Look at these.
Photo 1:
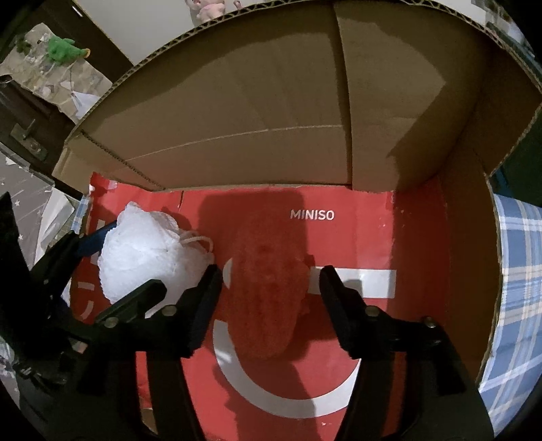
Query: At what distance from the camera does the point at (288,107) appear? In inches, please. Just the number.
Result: 3.7
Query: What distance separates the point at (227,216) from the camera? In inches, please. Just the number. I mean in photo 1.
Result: 7.5
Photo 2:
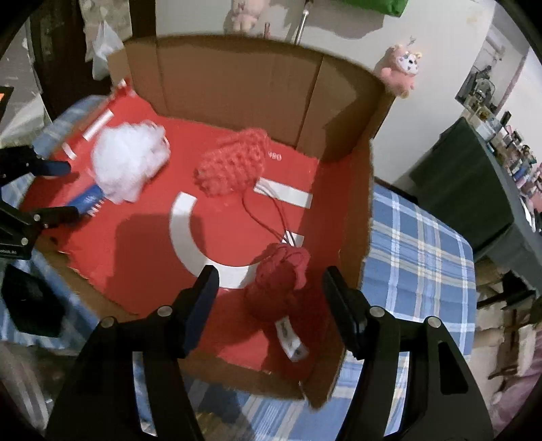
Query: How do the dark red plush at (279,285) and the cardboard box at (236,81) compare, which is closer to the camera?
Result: dark red plush
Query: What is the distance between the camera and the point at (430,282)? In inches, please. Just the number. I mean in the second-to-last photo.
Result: 4.0
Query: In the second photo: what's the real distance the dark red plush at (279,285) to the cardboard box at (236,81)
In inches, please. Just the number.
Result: 8.8
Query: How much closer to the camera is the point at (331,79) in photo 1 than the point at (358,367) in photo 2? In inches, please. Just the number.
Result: 3.0
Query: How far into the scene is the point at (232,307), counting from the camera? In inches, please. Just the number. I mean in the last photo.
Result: 6.5
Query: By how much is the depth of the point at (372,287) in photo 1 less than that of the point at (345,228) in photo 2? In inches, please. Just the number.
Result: 1.7
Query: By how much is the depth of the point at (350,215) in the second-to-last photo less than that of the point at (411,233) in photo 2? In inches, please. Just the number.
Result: 3.2
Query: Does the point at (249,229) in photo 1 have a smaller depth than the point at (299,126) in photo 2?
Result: Yes
